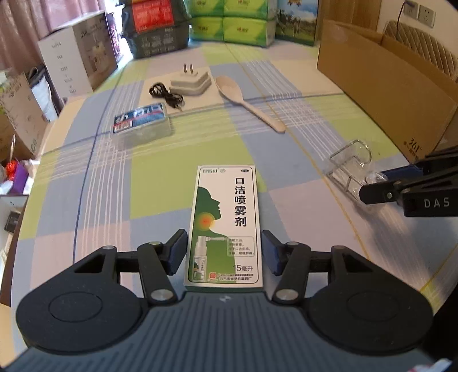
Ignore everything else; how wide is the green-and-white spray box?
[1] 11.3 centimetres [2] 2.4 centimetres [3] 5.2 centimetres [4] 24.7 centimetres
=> [3]
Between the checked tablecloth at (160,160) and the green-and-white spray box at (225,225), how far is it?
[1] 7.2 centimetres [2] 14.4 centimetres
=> [2]
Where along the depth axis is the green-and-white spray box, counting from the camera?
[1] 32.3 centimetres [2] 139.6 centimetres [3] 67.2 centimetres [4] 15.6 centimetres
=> [4]
